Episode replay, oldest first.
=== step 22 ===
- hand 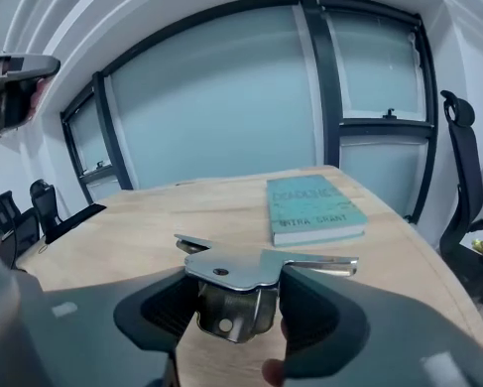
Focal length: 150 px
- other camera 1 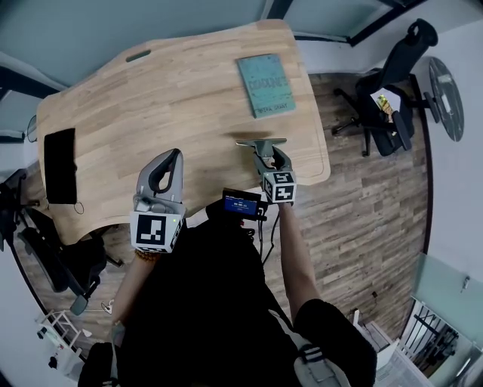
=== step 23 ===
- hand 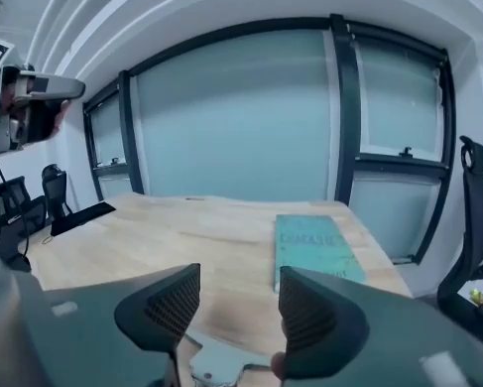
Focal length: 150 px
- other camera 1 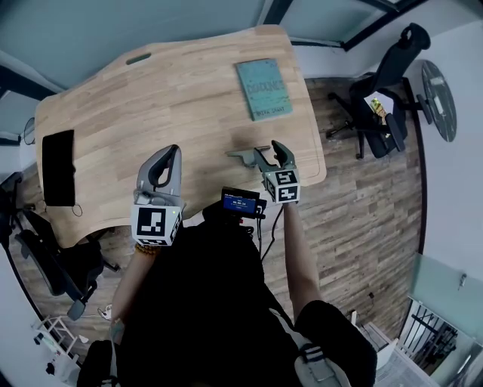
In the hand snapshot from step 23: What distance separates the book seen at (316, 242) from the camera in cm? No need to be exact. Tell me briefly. 31 centimeters or so.
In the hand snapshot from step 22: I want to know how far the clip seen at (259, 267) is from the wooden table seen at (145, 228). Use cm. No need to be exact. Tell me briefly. approx 40 centimeters
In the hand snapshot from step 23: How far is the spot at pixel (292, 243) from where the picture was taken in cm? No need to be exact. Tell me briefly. Maybe 31 centimeters.
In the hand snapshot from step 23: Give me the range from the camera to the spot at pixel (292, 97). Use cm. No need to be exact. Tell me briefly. Around 76 centimeters.
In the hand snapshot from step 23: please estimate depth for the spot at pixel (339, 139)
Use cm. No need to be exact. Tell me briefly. 73 centimeters, roughly.
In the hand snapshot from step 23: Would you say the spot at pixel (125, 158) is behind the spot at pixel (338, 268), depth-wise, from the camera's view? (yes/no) yes
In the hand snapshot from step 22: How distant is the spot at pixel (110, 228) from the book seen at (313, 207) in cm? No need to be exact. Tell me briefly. It's about 59 centimeters.
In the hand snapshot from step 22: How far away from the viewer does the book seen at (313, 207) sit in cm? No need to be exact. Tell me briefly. The camera is 27 centimeters from the book seen at (313, 207).
